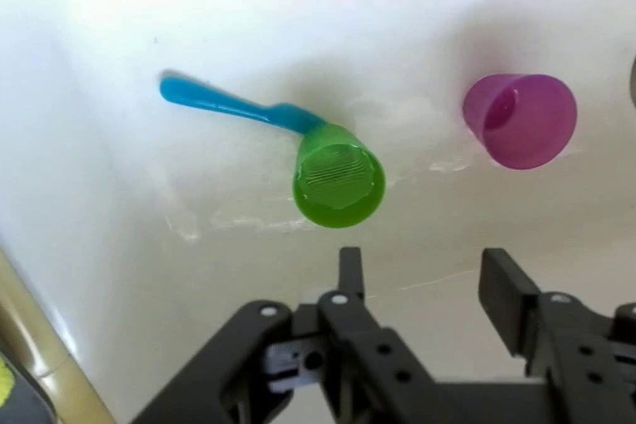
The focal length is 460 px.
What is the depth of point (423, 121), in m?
0.442
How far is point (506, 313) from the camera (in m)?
0.145
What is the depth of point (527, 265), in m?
0.517
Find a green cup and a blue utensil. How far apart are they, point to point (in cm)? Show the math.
Green cup: at (339, 176), depth ≈ 39.9 cm
Blue utensil: at (185, 93), depth ≈ 40.2 cm
Offset in the image plane ≈ 15.3 cm
Depth offset = 40.2 − 39.9 = 0.3 cm
Straight-line distance = √(offset in the image plane² + depth offset²) = √(15.3² + 0.3²) = 15.3 cm
